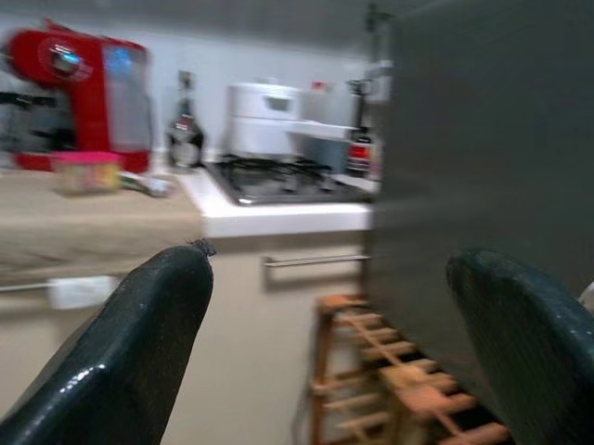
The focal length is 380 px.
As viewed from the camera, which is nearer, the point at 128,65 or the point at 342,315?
the point at 342,315

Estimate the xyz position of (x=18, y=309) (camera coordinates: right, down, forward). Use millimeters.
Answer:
(-382, 118, 505)

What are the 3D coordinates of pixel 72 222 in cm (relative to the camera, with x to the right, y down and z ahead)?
(-29.7, 0.0, 48.7)

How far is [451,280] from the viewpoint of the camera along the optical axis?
0.332 feet

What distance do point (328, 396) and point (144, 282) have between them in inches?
28.42

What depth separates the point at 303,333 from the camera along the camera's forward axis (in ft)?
2.294

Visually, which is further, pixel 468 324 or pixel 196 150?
pixel 196 150

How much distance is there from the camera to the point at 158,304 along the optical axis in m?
0.068

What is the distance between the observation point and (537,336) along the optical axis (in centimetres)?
6.6

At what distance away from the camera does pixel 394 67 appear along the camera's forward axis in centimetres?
55.9

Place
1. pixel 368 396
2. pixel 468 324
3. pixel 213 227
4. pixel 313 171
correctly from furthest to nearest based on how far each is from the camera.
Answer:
1. pixel 313 171
2. pixel 368 396
3. pixel 213 227
4. pixel 468 324

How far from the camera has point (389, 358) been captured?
1.741ft

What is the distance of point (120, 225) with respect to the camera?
1.659 feet

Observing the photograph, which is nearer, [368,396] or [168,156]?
[368,396]

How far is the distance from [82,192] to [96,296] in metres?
0.185

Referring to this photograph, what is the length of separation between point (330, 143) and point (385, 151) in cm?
40.1

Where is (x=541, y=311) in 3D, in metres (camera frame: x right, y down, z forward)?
(0.043, 0.016, 0.066)

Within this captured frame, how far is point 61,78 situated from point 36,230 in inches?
16.94

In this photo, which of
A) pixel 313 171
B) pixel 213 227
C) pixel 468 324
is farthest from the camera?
pixel 313 171

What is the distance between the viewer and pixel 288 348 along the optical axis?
697 millimetres

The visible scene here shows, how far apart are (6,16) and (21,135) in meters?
0.289

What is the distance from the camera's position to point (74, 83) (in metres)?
0.756

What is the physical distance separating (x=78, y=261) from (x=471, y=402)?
1.744 feet
